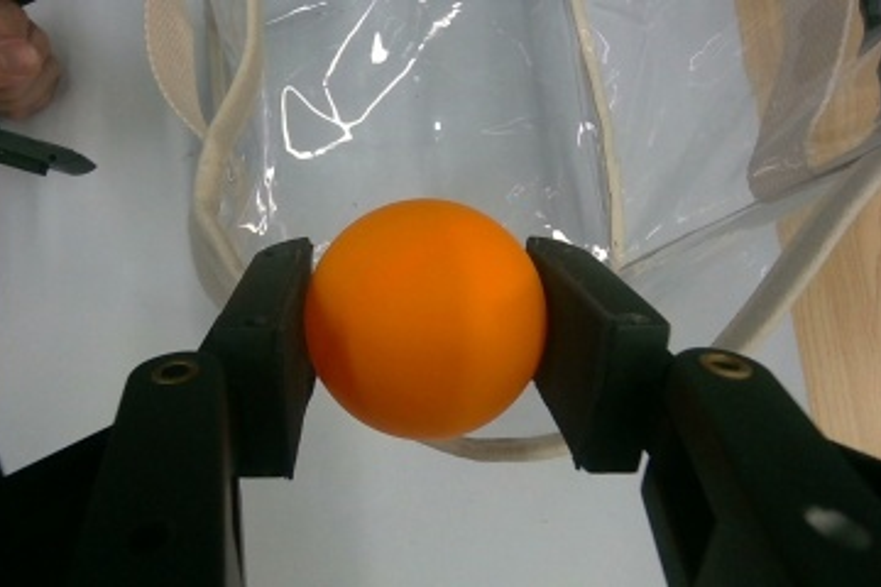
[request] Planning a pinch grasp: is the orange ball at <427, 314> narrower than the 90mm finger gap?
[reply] Yes
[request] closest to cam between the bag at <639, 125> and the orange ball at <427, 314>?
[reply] The orange ball
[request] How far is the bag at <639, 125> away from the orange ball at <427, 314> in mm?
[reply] Around 319mm
